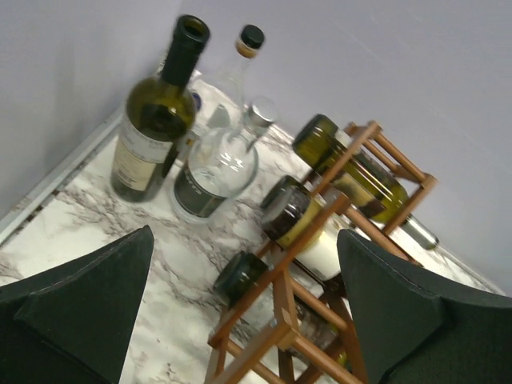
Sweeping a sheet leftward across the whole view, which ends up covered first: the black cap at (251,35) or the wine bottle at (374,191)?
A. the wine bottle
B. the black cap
A.
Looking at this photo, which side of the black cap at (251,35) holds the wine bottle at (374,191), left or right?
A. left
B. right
B.
